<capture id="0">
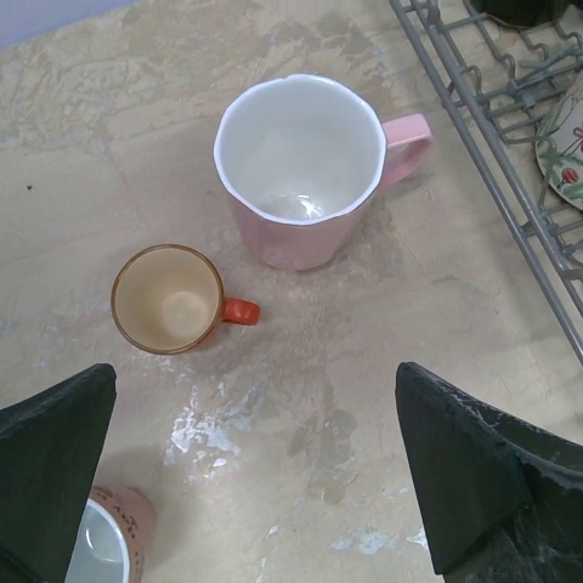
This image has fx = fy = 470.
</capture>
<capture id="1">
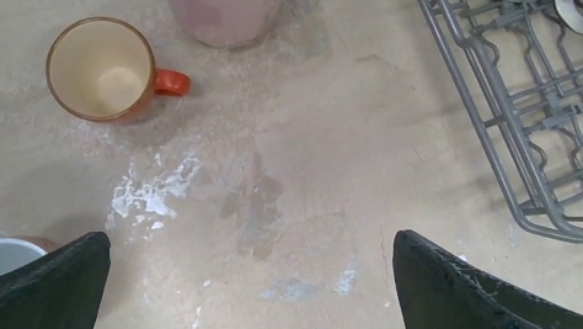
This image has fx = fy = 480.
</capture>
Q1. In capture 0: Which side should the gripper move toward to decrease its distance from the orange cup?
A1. Left.

